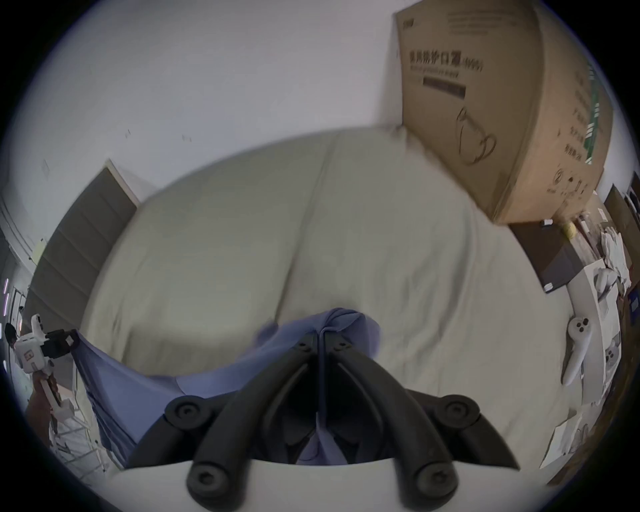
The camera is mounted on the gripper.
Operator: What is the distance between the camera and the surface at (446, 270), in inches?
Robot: 9.4 inches
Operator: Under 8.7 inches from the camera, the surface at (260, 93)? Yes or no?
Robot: No
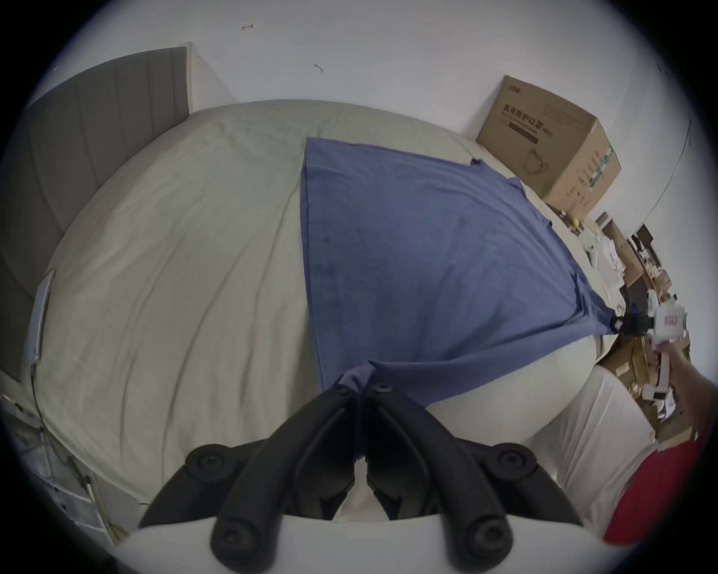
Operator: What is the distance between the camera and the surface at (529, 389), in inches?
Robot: 6.7 inches
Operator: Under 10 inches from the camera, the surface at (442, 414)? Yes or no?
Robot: Yes
